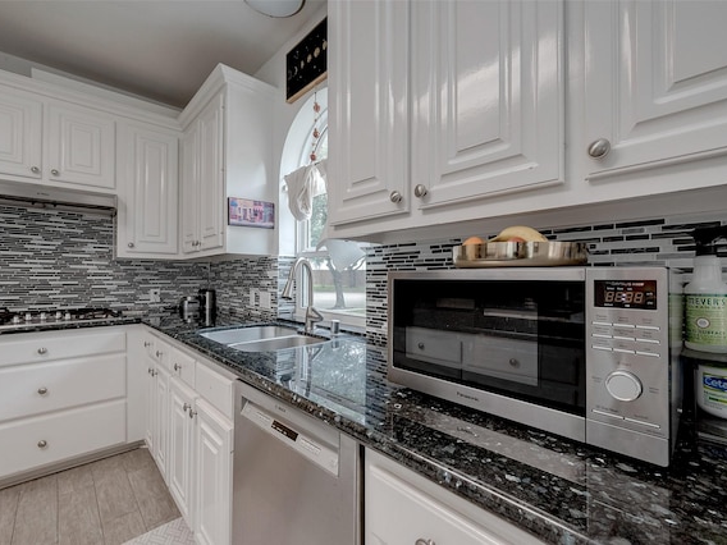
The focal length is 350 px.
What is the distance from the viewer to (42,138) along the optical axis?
2.16 metres

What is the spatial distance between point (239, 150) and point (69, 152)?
45.8 inches

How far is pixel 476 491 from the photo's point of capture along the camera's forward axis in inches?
19.0

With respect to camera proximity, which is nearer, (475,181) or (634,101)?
(634,101)

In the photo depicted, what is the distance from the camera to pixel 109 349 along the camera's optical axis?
2210 millimetres

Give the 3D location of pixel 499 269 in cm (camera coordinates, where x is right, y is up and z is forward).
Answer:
(27, 1, 68)

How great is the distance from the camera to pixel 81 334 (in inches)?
83.5

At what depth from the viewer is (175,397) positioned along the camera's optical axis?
1.66 meters

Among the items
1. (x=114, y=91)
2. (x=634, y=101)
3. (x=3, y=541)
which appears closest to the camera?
(x=634, y=101)

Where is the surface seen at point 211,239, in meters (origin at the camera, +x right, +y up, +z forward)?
(-0.93, 0.20, 2.15)

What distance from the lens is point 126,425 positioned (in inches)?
88.6

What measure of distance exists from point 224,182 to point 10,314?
1617 mm

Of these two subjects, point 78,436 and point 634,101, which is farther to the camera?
point 78,436

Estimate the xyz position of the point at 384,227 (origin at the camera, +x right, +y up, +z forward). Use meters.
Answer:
(0.07, 0.14, 1.06)

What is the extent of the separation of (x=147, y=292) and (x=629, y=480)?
313cm

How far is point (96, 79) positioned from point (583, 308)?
135 inches

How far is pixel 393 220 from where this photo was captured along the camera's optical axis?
1.03 metres

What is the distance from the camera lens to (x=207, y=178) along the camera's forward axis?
7.23 ft

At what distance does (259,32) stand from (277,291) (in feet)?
5.08

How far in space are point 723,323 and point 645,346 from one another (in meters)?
0.30

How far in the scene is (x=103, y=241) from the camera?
2627 millimetres

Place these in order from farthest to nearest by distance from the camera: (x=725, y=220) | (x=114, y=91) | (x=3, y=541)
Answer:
1. (x=114, y=91)
2. (x=3, y=541)
3. (x=725, y=220)

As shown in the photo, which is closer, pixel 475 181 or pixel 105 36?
pixel 475 181
